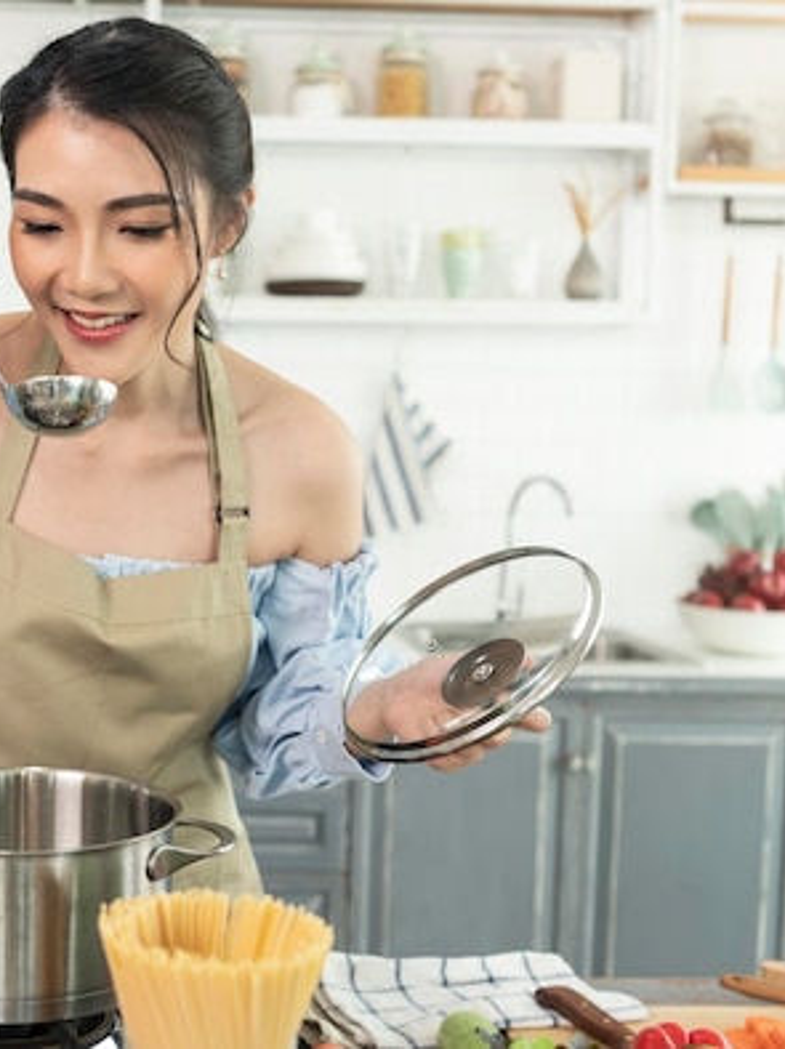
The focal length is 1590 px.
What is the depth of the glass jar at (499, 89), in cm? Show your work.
Opposite edges: (501, 52), (501, 118)
Physical size ≈ 16.7 cm
Size in the image = 118 − 52 = 66 px
Depth = focal length × physical size / size in the image = 1590 × 16.7 / 66 = 402.3 cm
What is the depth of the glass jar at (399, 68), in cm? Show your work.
Opposite edges: (403, 30), (402, 117)
Physical size ≈ 21.9 cm
Size in the image = √((403 − 402)² + (117 − 30)²) = 87 px
Depth = focal length × physical size / size in the image = 1590 × 21.9 / 87 = 400.2 cm
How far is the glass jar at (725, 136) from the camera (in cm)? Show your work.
Opposite edges: (728, 97), (728, 165)
Physical size ≈ 17.7 cm
Size in the image = 165 − 97 = 68 px
Depth = focal length × physical size / size in the image = 1590 × 17.7 / 68 = 413.9 cm
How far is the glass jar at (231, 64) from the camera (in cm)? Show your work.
Opposite edges: (212, 32), (248, 87)
Physical size ≈ 16.4 cm
Size in the image = √((248 − 212)² + (87 − 32)²) = 66 px
Depth = focal length × physical size / size in the image = 1590 × 16.4 / 66 = 395.1 cm
